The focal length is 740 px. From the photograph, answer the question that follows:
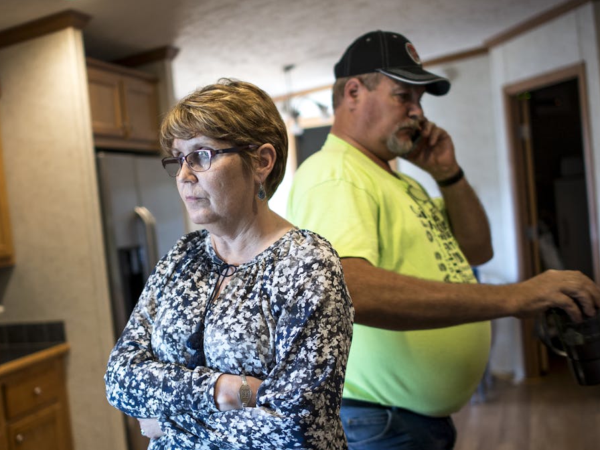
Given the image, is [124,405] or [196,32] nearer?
[124,405]

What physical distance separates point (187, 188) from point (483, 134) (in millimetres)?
4957

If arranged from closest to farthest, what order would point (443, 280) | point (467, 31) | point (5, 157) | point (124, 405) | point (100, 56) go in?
point (124, 405), point (443, 280), point (5, 157), point (100, 56), point (467, 31)

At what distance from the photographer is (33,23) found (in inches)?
132

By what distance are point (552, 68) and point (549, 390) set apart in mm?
2171

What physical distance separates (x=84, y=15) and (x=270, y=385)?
108 inches

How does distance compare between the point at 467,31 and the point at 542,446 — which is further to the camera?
the point at 467,31

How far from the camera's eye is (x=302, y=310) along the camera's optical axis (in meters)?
1.10

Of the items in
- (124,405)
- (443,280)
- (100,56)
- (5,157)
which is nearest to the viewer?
(124,405)

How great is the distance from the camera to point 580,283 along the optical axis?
143 centimetres

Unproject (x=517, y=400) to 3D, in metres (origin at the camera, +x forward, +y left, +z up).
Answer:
(5.05, -1.47, -1.19)

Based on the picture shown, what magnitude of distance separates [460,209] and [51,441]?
2.27 meters

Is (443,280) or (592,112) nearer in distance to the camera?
(443,280)

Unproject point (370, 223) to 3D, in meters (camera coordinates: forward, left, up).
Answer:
(1.54, -0.14, 0.00)

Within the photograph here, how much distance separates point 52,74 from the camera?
3.37m

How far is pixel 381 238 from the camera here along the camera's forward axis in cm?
163

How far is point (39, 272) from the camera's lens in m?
3.49

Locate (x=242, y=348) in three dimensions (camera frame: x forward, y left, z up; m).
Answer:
(1.13, 0.09, -0.19)

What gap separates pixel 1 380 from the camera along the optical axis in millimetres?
3013

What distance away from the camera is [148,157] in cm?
393

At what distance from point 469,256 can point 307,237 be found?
3.37 ft

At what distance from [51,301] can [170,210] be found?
84 centimetres

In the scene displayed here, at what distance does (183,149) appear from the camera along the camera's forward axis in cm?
123
